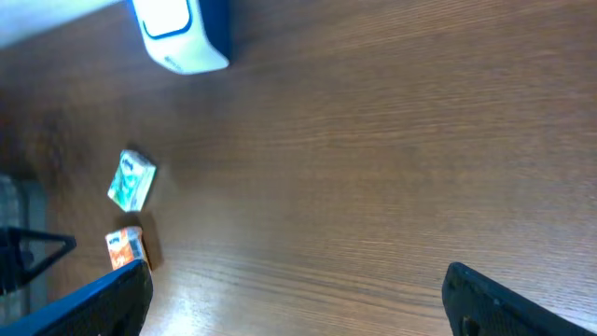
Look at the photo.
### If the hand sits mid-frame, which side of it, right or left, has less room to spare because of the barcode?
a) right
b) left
b)

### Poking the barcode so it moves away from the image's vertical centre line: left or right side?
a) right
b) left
a)

